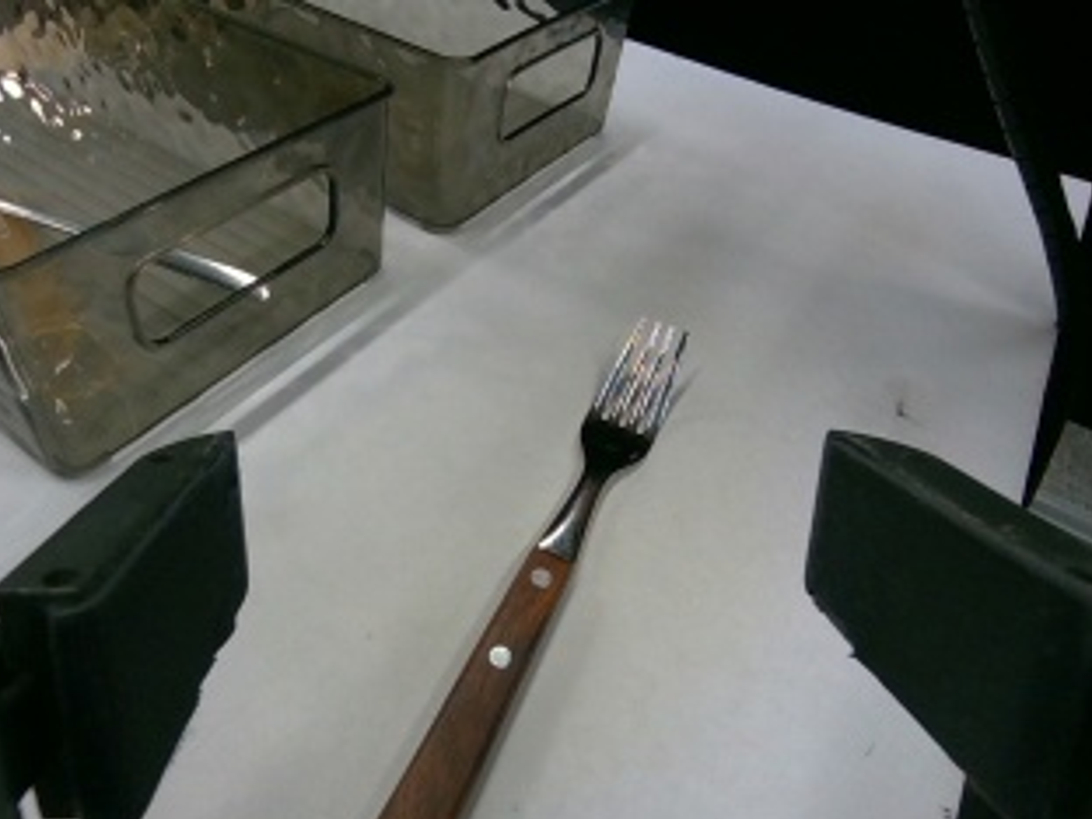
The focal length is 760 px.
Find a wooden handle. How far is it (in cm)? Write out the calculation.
Location: (449, 778)
Edge pixels: (453, 690), (505, 719)
Size in the image = √((505 − 453)² + (719 − 690)²) = 60 px
True size ≈ 1.4 cm
Depth = focal length × true size / size in the image = 760 × 1.4 / 60 = 17.7 cm
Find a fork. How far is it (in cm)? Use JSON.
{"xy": [621, 425], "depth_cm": 26.2}
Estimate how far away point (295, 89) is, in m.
0.288
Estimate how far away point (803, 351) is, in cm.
30.4
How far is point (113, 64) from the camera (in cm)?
34.8
